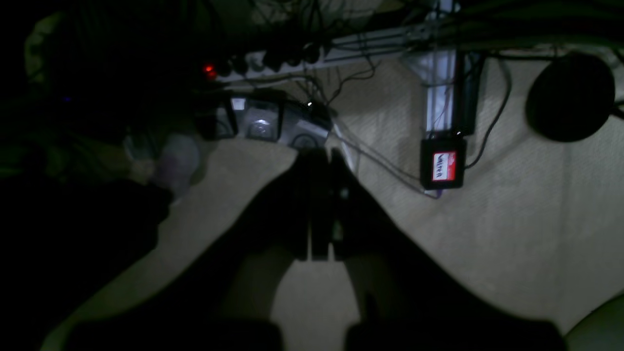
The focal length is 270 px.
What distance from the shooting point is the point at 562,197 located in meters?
0.31

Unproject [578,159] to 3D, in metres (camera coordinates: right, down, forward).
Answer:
(0.292, -0.021, 0.291)

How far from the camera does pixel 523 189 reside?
0.31m

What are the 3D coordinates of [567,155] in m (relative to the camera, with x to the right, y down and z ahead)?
(0.278, -0.026, 0.291)

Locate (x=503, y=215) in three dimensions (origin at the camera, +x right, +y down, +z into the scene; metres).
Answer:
(0.230, 0.045, 0.324)

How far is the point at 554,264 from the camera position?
0.34 m

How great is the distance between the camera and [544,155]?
294mm

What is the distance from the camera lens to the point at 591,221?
0.31 meters

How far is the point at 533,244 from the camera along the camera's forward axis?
13.07 inches

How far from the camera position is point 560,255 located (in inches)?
13.06

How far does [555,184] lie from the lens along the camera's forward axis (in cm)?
30.4

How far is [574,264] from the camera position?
334 mm
